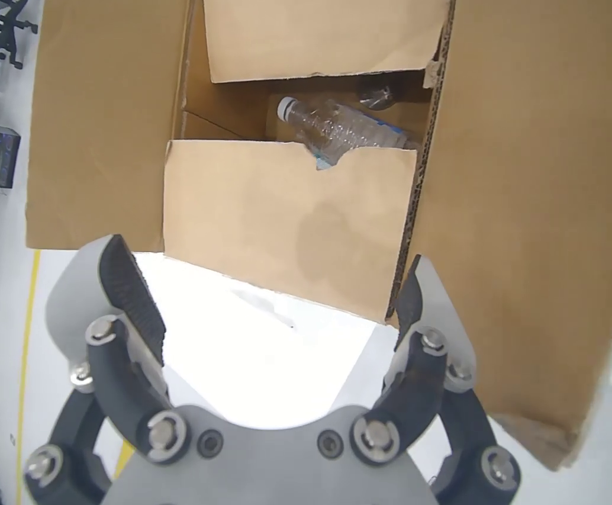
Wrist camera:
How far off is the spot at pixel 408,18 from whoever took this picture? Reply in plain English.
Close to 201 mm.
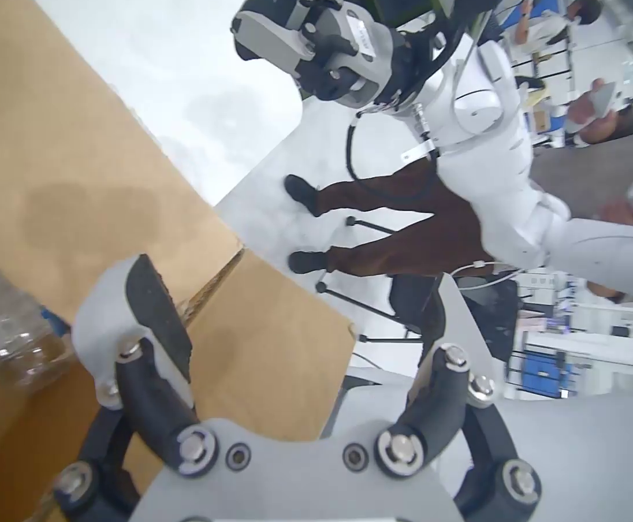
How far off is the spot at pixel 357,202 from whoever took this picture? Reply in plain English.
Close to 1159 mm.
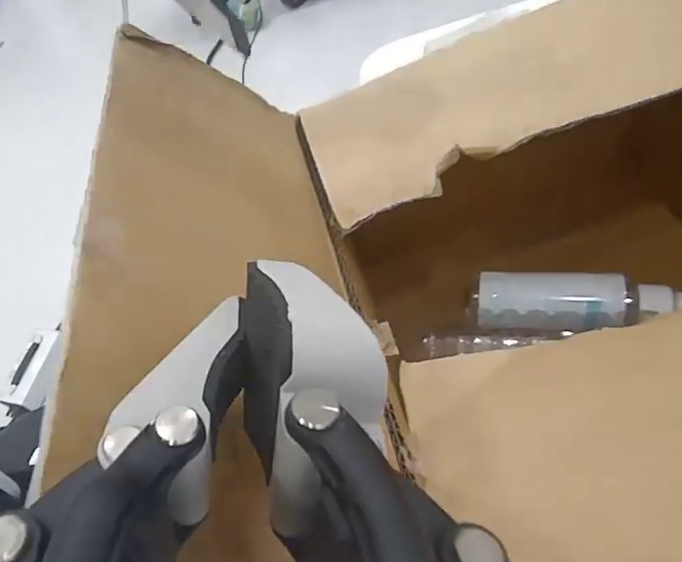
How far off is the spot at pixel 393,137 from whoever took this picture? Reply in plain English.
Close to 267 mm.
